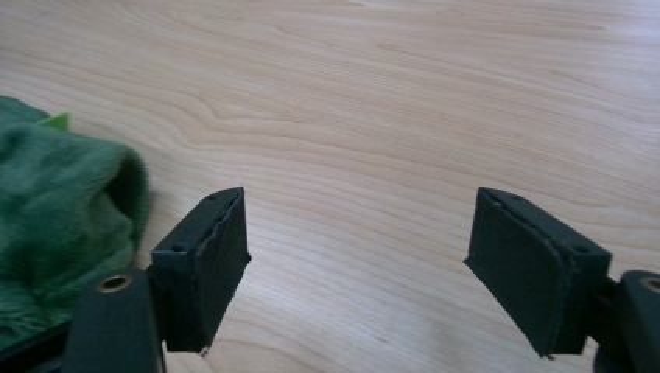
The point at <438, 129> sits 19.2 cm from the camera.
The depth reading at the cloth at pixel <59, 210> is 14.2 cm.
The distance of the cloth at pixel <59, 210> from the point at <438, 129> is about 18.8 cm.
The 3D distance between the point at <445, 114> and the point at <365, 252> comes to 10.0 cm.
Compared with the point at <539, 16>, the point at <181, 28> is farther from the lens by 6.0 cm.
